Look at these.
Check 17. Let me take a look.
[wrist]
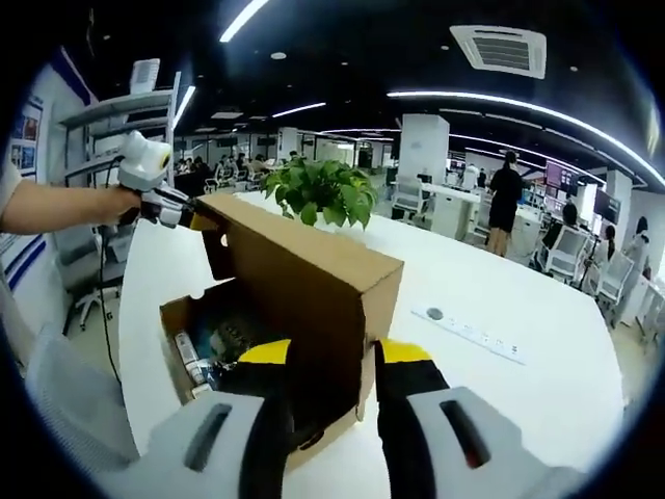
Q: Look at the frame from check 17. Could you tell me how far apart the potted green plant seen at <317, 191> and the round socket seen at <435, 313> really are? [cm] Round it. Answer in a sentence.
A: The Euclidean distance from the potted green plant seen at <317, 191> to the round socket seen at <435, 313> measures 45 centimetres.
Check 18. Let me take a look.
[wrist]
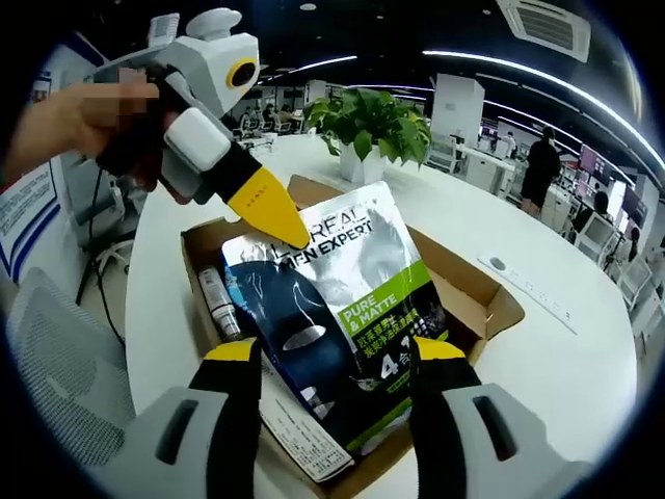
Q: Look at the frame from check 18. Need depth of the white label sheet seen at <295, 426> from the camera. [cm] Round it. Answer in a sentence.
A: The distance from the camera to the white label sheet seen at <295, 426> comes out to 10 centimetres.
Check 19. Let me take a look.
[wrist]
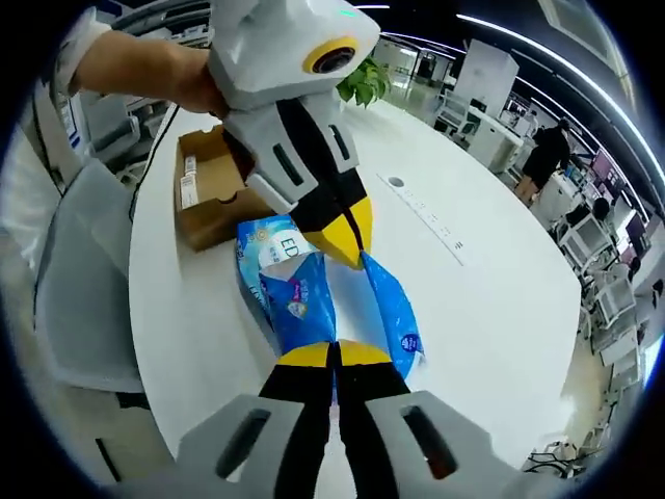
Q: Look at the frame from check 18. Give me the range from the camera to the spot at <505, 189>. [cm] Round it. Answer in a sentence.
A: The spot at <505, 189> appears at a camera distance of 224 centimetres.
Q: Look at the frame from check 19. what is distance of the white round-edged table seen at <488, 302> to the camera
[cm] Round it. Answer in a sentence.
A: The camera is separated from the white round-edged table seen at <488, 302> by 33 centimetres.
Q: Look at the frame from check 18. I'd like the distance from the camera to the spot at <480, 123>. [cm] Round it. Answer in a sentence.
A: Along the camera's viewing axis, the spot at <480, 123> is 385 centimetres out.
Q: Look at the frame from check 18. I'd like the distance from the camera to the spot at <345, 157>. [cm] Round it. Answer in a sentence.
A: The image puts the spot at <345, 157> at a depth of 62 centimetres.
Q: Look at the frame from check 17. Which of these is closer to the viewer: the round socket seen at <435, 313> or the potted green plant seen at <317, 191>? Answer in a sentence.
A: Looking at the round socket seen at <435, 313> and the potted green plant seen at <317, 191>, the camera sits closer to the round socket.
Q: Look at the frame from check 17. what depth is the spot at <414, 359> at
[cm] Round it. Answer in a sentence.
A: From where the picture was taken, the spot at <414, 359> is about 8 centimetres away.
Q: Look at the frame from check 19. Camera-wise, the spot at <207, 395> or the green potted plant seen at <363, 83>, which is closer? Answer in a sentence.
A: Between the spot at <207, 395> and the green potted plant seen at <363, 83>, the lens is nearest to the spot at <207, 395>.
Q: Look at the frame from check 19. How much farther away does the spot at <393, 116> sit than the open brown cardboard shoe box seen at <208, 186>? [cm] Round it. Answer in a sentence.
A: Subtracting the depth of the open brown cardboard shoe box seen at <208, 186> from that of the spot at <393, 116> gives 47 centimetres.
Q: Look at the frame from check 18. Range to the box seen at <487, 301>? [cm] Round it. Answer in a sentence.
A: The box seen at <487, 301> appears at a camera distance of 24 centimetres.
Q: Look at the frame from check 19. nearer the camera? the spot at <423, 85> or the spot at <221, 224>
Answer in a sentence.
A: Of the two, the spot at <423, 85> and the spot at <221, 224>, the one nearest the camera is the spot at <221, 224>.
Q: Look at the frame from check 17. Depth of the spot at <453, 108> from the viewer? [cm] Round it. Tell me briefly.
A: The depth of the spot at <453, 108> is 385 centimetres.
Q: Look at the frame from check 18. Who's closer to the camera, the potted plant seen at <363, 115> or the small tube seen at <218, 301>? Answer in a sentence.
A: Between the potted plant seen at <363, 115> and the small tube seen at <218, 301>, the one more in the foreground is the small tube.
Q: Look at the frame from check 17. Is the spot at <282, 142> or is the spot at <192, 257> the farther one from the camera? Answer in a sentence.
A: Of the spot at <282, 142> and the spot at <192, 257>, the one with the larger depth is the spot at <282, 142>.
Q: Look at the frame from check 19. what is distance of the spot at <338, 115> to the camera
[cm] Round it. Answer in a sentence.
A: The z-distance from the camera to the spot at <338, 115> is 13 centimetres.
